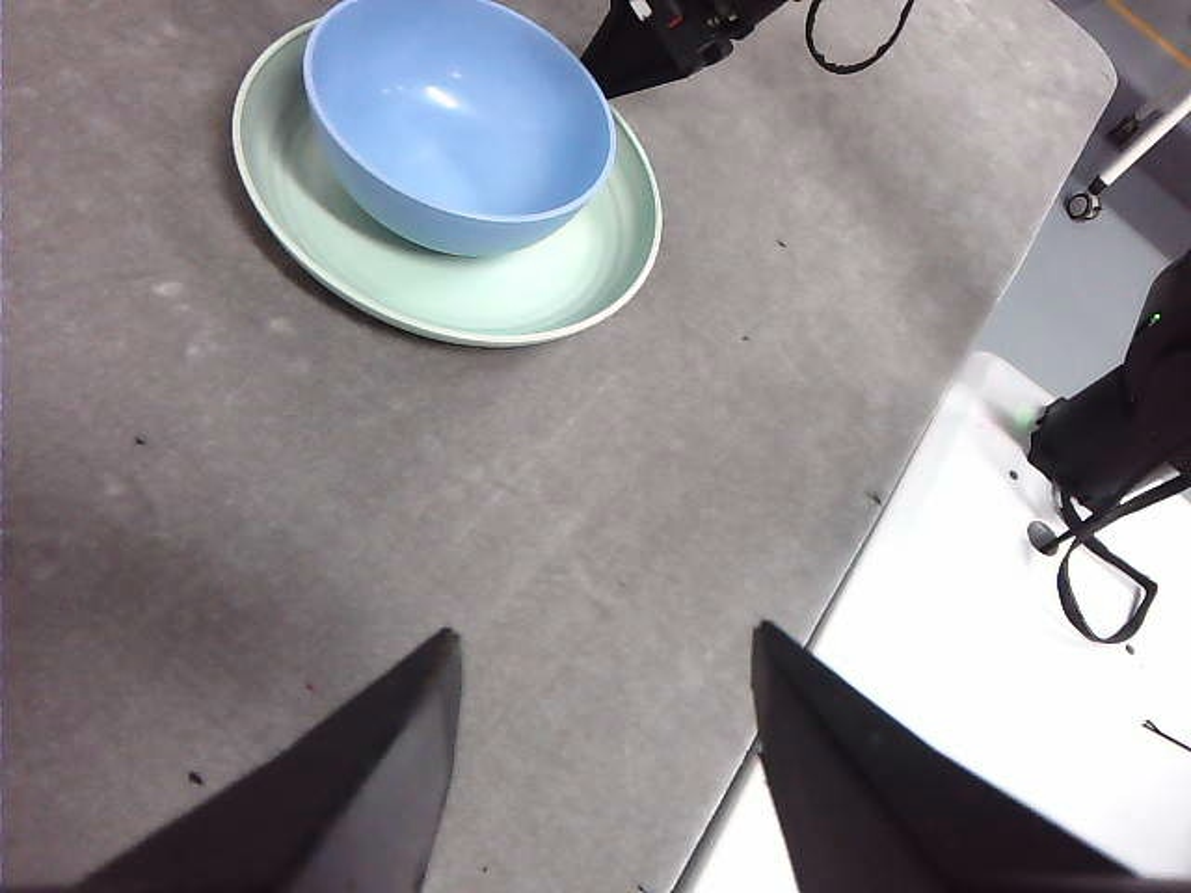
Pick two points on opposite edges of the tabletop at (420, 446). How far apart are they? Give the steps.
Real size ≈ 40.2 cm
Opposite edges: (12, 446), (907, 446)
Size in pixels = 907 - 12 = 895 px
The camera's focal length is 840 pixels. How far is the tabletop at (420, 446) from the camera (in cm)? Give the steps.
Distance from the camera = focal length * real size / size in pixels = 840 * 40.2 / 895 = 37.7 cm
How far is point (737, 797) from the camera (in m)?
0.34
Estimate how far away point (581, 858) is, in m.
0.30
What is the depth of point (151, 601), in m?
0.29
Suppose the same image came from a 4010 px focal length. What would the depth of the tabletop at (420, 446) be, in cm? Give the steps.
Distance from the camera = focal length * real size / size in pixels = 4010 * 40.2 / 895 = 180.1 cm
